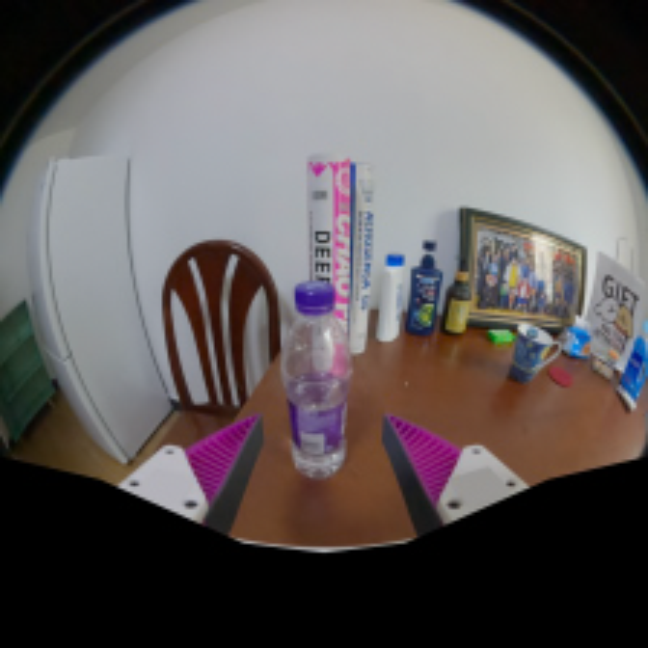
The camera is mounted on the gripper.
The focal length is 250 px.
Q: What is the depth value of the counter at (478, 435) (m)? Answer in JSON.
A: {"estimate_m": 0.309}
Q: How far from the camera would you say the pale wall at (232, 117) is (m)? Answer in JSON.
A: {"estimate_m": 0.576}
Q: How far from the counter at (478, 435) is point (334, 256) (m)? Answer in JSON.
A: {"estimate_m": 0.361}
Q: Give the depth of point (244, 238) relative to the camera. [m] Answer in JSON.
A: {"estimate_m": 0.761}
Q: Report the point-to-point distance between point (270, 449) and the pale wall at (232, 117). [m] Answer in JSON.
A: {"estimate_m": 0.927}
Q: How far does point (111, 337) sit from point (296, 487) (m)? Answer in JSON.
A: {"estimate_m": 1.050}
Q: What distance separates point (334, 256) from the camera (m)? Answer in JSON.
A: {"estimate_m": 0.372}
